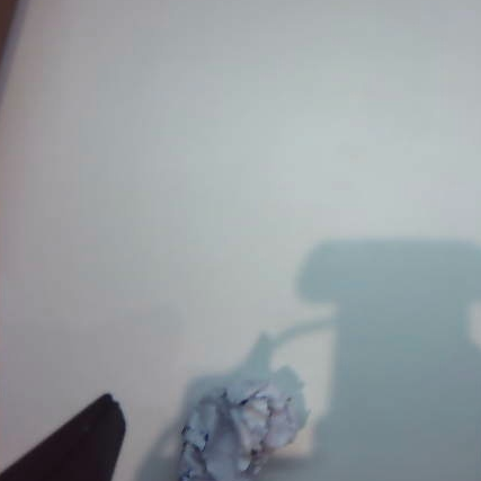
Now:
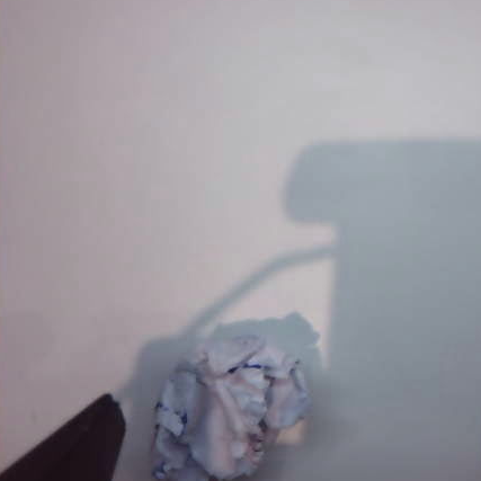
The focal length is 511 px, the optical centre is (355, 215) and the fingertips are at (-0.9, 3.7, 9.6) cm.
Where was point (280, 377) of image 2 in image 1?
[278, 408]
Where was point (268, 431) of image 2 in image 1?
[266, 451]
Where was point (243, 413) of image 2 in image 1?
[251, 433]
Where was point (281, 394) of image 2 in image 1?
[277, 422]
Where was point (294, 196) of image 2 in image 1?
[305, 284]
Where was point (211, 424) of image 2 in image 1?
[223, 444]
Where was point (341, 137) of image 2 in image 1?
[338, 240]
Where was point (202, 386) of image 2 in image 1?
[219, 415]
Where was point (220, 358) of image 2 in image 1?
[235, 393]
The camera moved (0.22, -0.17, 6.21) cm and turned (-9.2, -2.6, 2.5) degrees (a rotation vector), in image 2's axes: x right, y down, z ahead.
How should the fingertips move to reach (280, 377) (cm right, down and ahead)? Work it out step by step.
Match in image 1: (278, 408)
Lens distortion: small
Without the rotation = (278, 408) rotated by (9.2, 2.6, -2.5) degrees = (311, 321)
Shift in y = 321 − 377 = -56 px
Pixels from centre = 321 − 215 = 106 px
Depth = (focal length × move down − pixels from centre × move ahead) ÷ shift = (511 × (-0.17) − 106 × 6.21) ÷ (-56) = (-86.87 − 658.26) ÷ (-56) = -745.13 ÷ (-56) = 13.3 cm
Right of the camera = (x − centre x) × depth ÷ focal length = (280 − 355) × 13.3 ÷ 511 = -2.0 cm
Down from the camera = (y − centre y) × depth ÷ focal length = (377 − 215) × 13.3 ÷ 511 = 4.2 cm
From the fingertips = (right, down, depth) − fingertips = (-2.0, 4.2, 13.3) − (-0.9, 3.7, 9.6) = (-1.1, 0.5, 3.7) cm
If I closed now, would that point be between the fingertips? no
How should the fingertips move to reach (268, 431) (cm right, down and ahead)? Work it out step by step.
Match in image 1: (266, 451)
Lens distortion: small
Without the rotation = (266, 451) rotated by (9.2, 2.6, -2.5) degrees = (302, 359)
Shift in y = 359 − 431 = -72 px
Pixels from centre = 359 − 215 = 144 px
Depth = (focal length × move down − pixels from centre × move ahead) ÷ shift = (511 × (-0.17) − 144 × 6.21) ÷ (-72) = (-86.87 − 894.24) ÷ (-72) = -981.11 ÷ (-72) = 13.6 cm
Right of the camera = (x − centre x) × depth ÷ focal length = (268 − 355) × 13.6 ÷ 511 = -2.3 cm
Down from the camera = (y − centre y) × depth ÷ focal length = (431 − 215) × 13.6 ÷ 511 = 5.7 cm
From the fingertips = (right, down, depth) − fingertips = (-2.3, 5.7, 13.6) − (-0.9, 3.7, 9.6) = (-1.4, 2.0, 4.0) cm
If I closed now, would that point be between the fingertips? no
